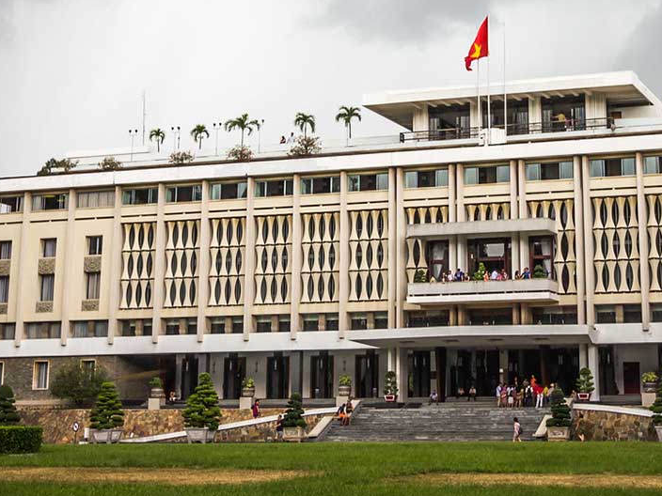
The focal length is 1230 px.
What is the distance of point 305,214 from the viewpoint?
199 ft

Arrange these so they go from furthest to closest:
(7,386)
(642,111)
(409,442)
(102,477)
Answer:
(642,111), (7,386), (409,442), (102,477)

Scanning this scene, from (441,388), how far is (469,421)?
1199 centimetres

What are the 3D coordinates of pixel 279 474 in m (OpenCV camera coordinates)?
(-0.83, 3.75, 20.43)

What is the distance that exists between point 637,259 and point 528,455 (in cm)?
3141

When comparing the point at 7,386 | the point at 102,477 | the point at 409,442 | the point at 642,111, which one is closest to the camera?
the point at 102,477

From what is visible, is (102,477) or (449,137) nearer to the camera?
(102,477)

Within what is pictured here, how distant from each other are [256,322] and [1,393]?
13083 mm

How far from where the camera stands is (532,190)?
5751cm

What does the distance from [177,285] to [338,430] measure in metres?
18.7

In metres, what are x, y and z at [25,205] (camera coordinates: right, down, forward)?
(-16.01, -2.27, 65.42)

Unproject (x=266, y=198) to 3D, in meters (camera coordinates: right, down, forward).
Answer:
(-3.19, -2.49, 61.70)

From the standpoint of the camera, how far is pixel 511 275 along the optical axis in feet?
184

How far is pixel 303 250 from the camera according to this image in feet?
198

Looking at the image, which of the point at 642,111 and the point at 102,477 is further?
the point at 642,111

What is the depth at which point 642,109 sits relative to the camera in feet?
207

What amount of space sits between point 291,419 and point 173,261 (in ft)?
63.4

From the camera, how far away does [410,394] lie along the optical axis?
192 feet

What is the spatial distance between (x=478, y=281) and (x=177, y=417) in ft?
47.7

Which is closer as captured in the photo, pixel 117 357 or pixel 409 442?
pixel 409 442

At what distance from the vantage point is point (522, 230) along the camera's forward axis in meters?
56.1

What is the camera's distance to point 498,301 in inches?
2161

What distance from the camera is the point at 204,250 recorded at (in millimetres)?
61881
